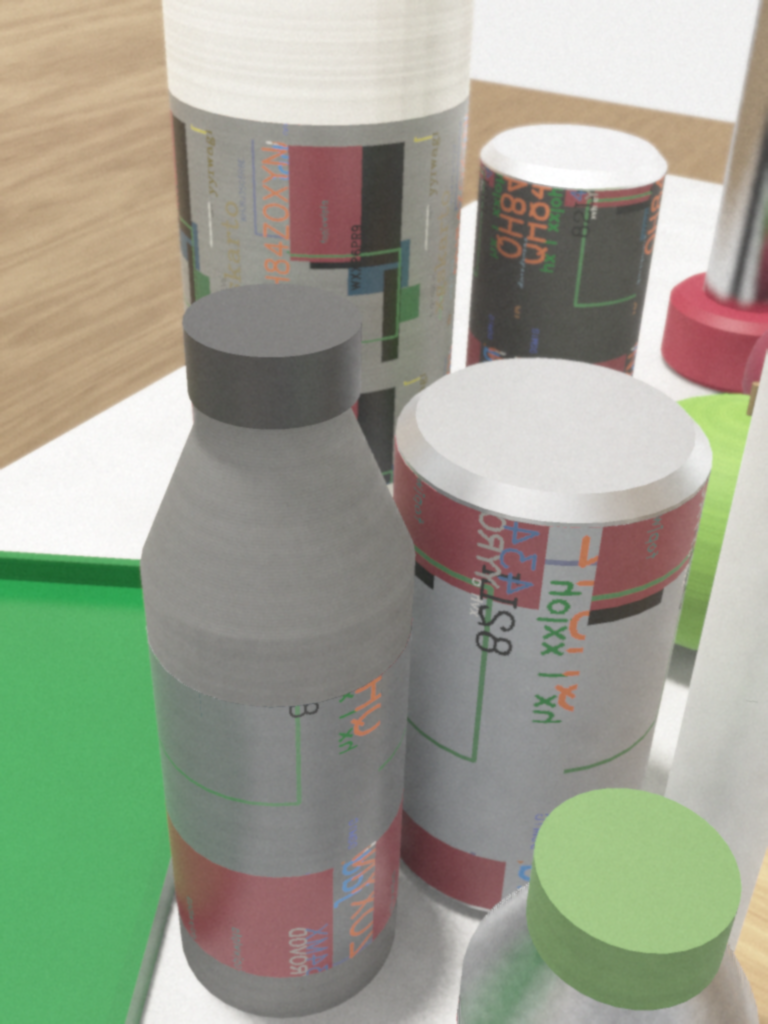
> Give me the range from the camera to the can seen at column 563, row 245. Measure in m. A rough figure will do. Number only.
0.40
> What distance is the bottle seen at column 280, row 657 from the camera at, in m? A rough figure will do. Number only.
0.20
> What is the distance between the camera and point column 203, row 178, in m? A rough figure will do. Number only.
0.32
> depth of point column 689, row 139
Measure in m. A rough figure will do. Number only.
4.29
> How far away from the viewer does point column 447, row 505 sit, in m? A rough figure will do. Number only.
0.22
> Which has the larger depth value, point column 185, row 401 or point column 1, row 1022?
point column 185, row 401
> Is point column 507, row 516 less than 0.33 metres away from where the picture was taken? True or false?
True
